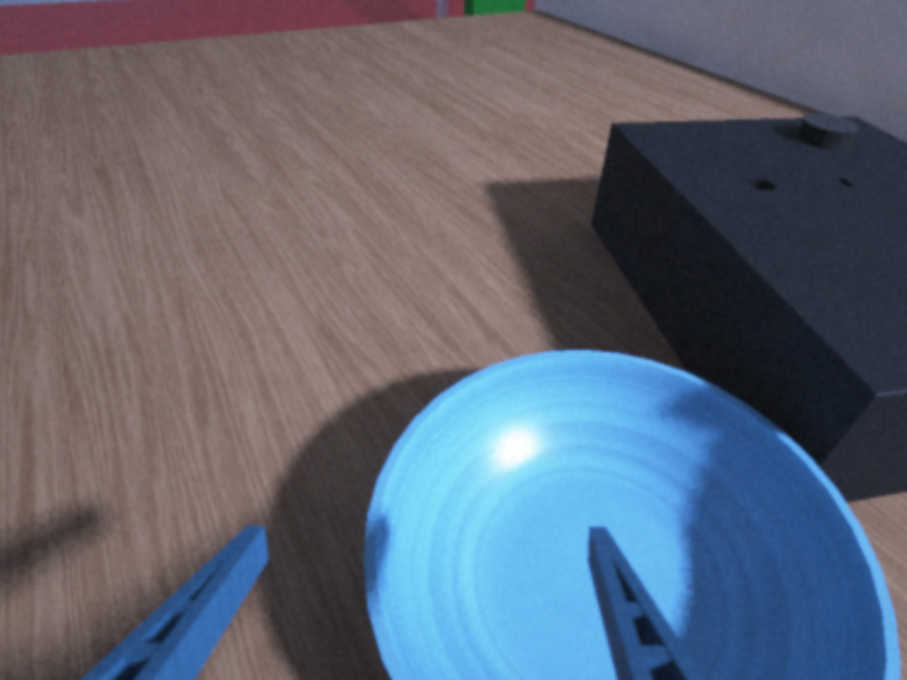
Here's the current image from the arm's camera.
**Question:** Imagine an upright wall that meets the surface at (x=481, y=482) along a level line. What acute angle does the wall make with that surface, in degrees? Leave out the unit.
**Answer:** 53

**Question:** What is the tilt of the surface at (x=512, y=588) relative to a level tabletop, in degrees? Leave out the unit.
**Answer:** 0

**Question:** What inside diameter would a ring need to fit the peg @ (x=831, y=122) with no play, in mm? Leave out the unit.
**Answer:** 28

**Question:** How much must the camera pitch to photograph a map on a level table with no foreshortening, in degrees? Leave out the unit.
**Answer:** 47

